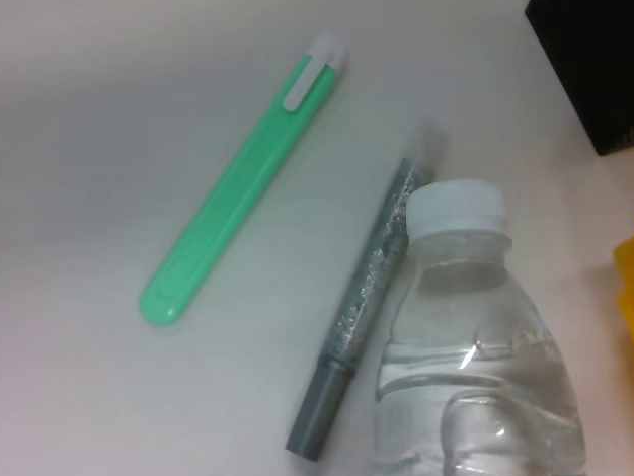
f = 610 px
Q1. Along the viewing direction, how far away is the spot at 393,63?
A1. Approx. 255 mm.

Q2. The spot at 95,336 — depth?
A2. Approx. 222 mm.

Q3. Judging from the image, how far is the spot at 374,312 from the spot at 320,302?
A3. Approx. 20 mm.

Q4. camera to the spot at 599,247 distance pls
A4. Approx. 233 mm.

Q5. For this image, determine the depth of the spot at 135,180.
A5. Approx. 239 mm.

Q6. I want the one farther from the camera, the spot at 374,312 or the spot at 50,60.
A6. The spot at 50,60.

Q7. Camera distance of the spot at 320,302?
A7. Approx. 226 mm.

